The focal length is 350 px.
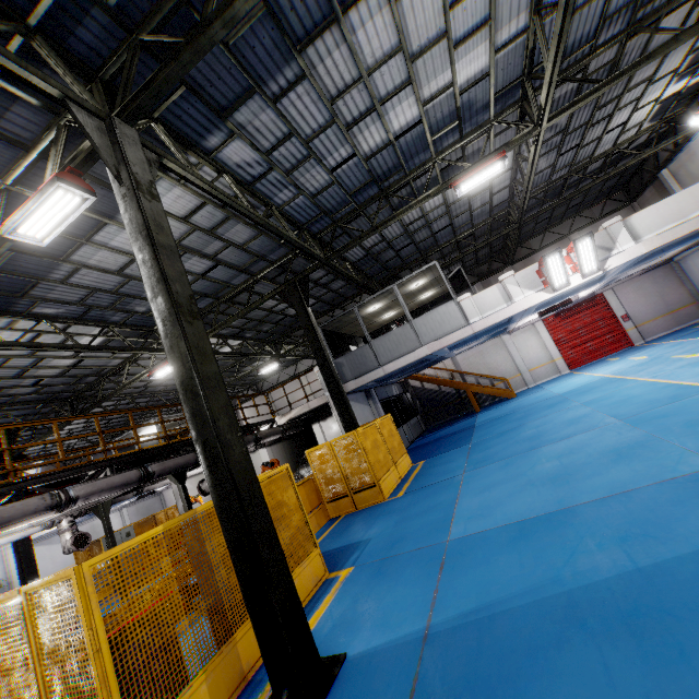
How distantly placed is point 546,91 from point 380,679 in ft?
39.2

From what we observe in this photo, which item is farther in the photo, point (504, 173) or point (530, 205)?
point (530, 205)

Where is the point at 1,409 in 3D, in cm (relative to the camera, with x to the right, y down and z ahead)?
(-1498, 256, 1505)

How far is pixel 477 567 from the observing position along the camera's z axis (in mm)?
4828

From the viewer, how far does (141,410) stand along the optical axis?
11109 millimetres

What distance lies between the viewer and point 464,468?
10289 millimetres

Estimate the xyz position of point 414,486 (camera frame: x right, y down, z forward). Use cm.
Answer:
(198, 418, 1065)

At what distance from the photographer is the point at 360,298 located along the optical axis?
20.1 metres

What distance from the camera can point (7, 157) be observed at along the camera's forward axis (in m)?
6.29

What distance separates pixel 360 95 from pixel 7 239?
25.5 feet

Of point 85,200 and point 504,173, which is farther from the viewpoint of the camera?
point 504,173

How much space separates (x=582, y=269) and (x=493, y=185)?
522cm

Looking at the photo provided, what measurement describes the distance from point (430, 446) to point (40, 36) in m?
17.2

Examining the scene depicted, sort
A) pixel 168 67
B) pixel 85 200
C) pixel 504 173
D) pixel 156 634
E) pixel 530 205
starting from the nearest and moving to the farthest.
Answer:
pixel 156 634, pixel 168 67, pixel 85 200, pixel 504 173, pixel 530 205

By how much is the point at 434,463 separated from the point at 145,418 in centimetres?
2443

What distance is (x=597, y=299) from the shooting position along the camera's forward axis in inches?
878

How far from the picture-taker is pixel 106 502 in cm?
1242

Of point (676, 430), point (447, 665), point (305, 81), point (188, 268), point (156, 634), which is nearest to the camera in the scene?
point (447, 665)

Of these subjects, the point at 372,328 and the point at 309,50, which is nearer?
the point at 309,50

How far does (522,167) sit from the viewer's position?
1323 cm

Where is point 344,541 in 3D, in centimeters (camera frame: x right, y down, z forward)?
(-12, 459, 838)

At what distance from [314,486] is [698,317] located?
24.2 meters

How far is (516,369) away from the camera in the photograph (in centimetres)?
2386
